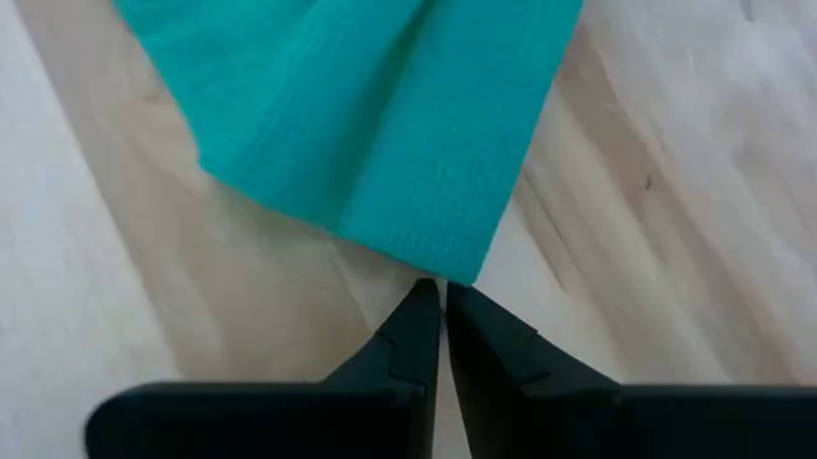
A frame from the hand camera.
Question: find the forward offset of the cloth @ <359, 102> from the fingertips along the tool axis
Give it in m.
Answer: 0.018 meters.

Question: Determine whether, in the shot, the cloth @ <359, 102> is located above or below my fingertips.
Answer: Above.

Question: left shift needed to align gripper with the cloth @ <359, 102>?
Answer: Yes.

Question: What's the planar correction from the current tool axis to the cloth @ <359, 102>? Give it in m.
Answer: Left by 0.023 meters; up by 0.048 meters.

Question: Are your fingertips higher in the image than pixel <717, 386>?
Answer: Yes.

